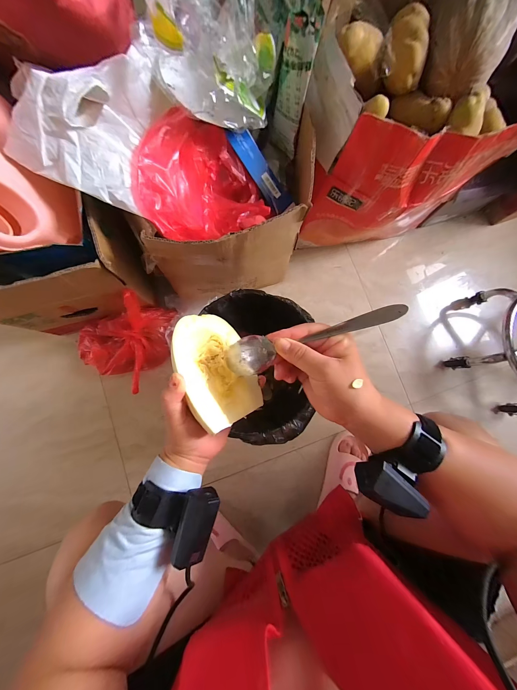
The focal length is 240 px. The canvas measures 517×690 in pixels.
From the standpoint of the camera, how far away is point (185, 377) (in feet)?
0.840

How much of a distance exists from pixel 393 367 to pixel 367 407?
578 millimetres

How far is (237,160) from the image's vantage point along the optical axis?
18.21 inches

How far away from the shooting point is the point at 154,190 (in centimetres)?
40.3

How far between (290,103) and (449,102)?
0.287m

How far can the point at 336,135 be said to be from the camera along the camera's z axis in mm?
453

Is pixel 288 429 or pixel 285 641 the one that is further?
pixel 288 429

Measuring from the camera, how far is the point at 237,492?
0.639 meters

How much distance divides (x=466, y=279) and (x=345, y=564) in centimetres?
92.3

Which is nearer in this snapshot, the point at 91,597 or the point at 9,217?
the point at 91,597

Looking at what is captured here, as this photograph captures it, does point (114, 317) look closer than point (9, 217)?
No

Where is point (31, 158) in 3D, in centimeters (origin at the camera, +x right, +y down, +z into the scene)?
(-32.5, -26.8, 34.9)

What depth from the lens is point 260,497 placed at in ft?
2.108

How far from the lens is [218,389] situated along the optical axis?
0.301 m

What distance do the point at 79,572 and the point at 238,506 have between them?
45.0cm

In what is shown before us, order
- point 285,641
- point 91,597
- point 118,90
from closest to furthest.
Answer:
point 285,641 → point 91,597 → point 118,90

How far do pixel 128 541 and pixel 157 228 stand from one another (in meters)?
0.428

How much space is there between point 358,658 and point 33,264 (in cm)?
68.0

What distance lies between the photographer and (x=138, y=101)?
38.8 centimetres

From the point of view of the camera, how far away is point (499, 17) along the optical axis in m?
0.391

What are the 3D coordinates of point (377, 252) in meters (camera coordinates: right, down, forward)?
(0.387, -0.302, 0.790)

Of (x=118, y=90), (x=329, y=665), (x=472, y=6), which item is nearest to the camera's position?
(x=329, y=665)

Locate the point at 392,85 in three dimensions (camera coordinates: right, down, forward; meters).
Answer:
(0.251, -0.484, 0.454)
